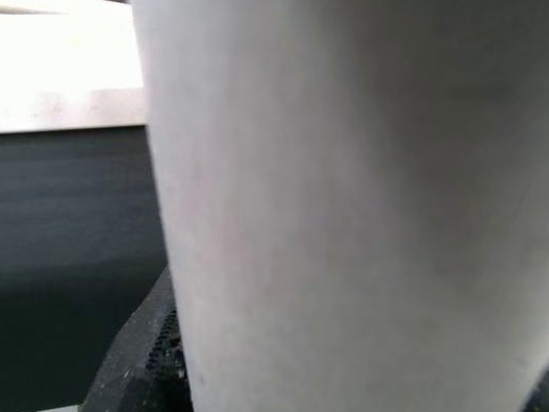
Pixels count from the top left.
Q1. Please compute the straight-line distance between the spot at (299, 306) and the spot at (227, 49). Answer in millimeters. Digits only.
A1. 33

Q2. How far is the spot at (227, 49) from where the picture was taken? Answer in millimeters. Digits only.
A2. 48

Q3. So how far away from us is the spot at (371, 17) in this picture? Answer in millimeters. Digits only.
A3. 45

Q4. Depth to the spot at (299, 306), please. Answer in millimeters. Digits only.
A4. 55

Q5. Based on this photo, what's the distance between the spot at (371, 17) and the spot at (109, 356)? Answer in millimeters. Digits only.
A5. 62

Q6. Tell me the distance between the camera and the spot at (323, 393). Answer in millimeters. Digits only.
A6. 60

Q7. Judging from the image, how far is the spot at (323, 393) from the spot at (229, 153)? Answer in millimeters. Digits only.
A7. 36

